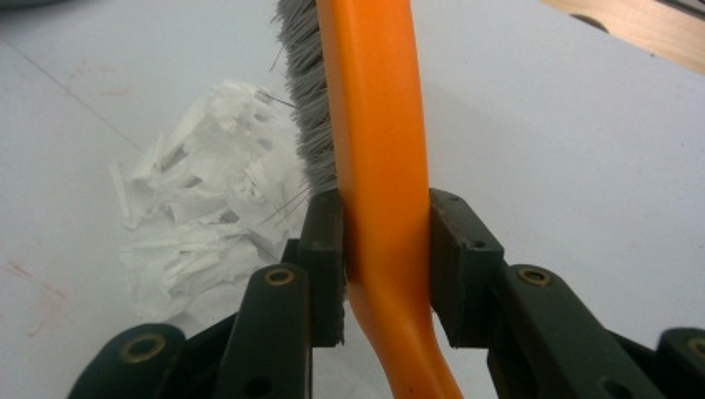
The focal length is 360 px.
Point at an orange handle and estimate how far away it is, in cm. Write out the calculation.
Position in the image: (366, 25)
Endpoints: (344, 204), (427, 193)
Size in the image = √((427 − 344)² + (204 − 193)²) = 84 px
Real size ≈ 2.1 cm
Distance = focal length × real size ÷ size in the image = 360 × 2.1 ÷ 84 = 9.0 cm
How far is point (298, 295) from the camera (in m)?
0.066
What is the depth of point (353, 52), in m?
0.084
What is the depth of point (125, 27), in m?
0.280
